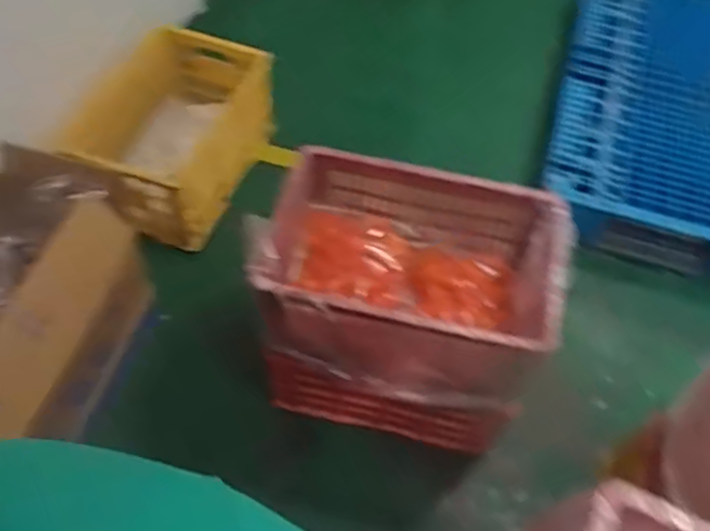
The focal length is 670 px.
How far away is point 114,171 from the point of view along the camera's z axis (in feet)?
4.515

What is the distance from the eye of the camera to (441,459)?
54.91 inches

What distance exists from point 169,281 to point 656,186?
3.830 ft

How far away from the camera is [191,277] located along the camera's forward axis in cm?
148.1

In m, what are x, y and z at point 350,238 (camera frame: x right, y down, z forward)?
(-0.008, -0.051, 1.248)

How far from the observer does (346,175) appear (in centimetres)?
117.7

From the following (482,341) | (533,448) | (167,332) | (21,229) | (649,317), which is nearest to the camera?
(482,341)

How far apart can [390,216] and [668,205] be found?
77.6cm

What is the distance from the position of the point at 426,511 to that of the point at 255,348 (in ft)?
1.600

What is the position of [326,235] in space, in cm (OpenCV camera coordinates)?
(-5.3, -5.7, 125.8)

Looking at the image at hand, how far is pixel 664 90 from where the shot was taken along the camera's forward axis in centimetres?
179.6

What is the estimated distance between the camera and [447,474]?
1386mm

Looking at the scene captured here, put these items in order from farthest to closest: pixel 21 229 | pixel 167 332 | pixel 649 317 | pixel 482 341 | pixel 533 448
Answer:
1. pixel 649 317
2. pixel 167 332
3. pixel 533 448
4. pixel 21 229
5. pixel 482 341

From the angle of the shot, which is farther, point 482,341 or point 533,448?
point 533,448

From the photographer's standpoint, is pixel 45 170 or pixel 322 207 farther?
pixel 322 207

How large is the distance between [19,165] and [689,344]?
1.547 meters

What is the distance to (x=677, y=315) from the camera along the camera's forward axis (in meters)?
1.670

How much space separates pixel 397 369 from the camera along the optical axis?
45.22 inches

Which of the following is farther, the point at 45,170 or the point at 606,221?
the point at 606,221

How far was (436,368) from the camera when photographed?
1107 mm

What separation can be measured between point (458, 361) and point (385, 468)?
1.494 feet

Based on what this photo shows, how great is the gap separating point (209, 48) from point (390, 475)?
108.7 centimetres

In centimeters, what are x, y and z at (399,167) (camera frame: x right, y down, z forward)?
(7.8, -17.2, 117.7)
